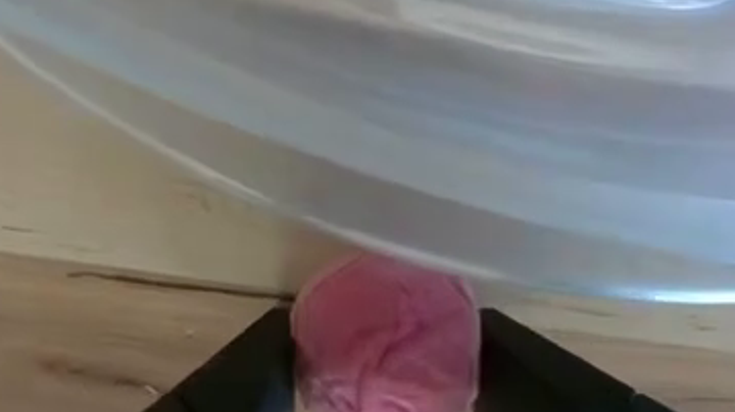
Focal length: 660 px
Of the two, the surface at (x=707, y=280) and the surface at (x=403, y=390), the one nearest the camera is the surface at (x=403, y=390).
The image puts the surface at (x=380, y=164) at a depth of 10.3 centimeters.
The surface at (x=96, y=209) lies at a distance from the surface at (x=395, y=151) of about 4.7 centimeters.
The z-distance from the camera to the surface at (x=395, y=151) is 10.2 centimeters.
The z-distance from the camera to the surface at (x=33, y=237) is 10.0 centimeters.
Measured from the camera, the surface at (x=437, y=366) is 9.2 centimeters away.
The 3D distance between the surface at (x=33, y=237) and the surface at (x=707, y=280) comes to 11.0 centimeters.
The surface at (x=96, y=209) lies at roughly 10.0 centimeters from the camera.
